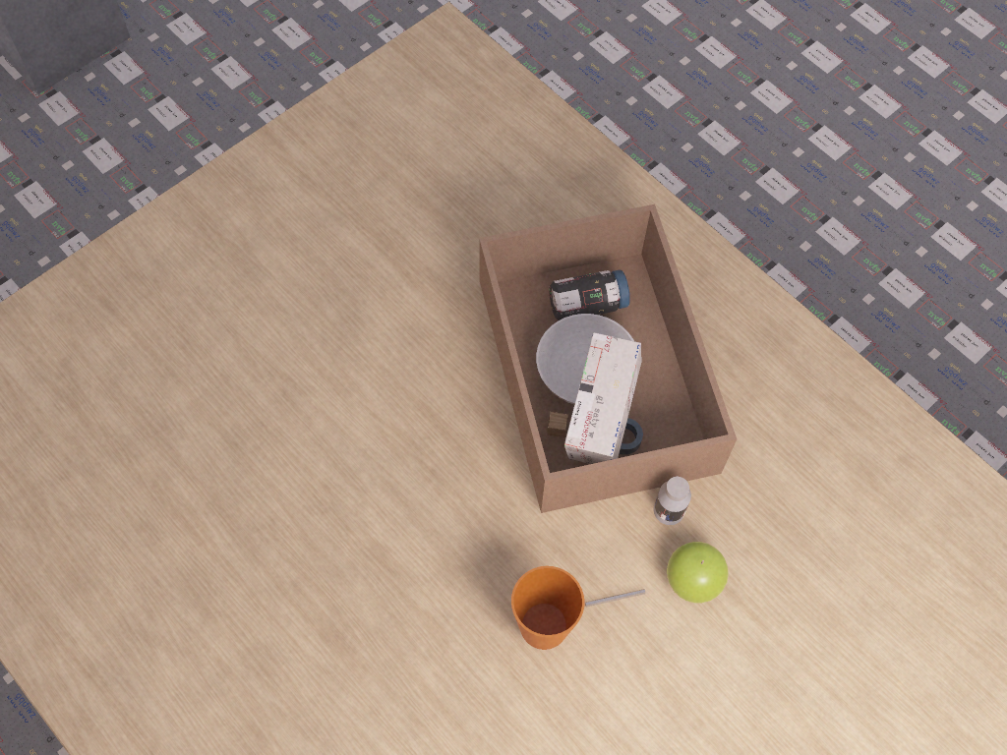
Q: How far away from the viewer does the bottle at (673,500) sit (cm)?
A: 162 cm.
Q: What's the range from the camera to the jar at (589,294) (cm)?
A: 178 cm.
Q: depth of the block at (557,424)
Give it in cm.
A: 172 cm.
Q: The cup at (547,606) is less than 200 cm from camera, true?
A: Yes.
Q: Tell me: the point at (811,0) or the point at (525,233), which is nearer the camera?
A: The point at (525,233).
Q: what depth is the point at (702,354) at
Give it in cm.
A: 167 cm.
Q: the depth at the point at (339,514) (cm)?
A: 169 cm.
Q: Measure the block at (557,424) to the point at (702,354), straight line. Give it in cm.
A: 22 cm.
